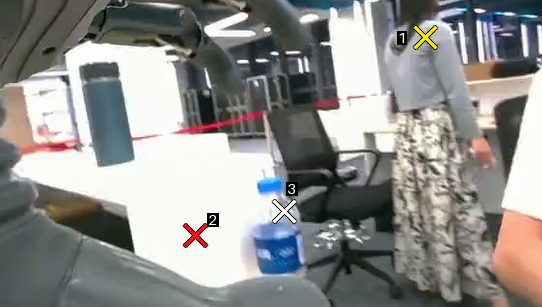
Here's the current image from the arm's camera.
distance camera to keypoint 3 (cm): 55.6
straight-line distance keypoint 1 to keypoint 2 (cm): 162.4
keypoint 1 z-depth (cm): 182.2
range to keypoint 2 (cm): 55.2
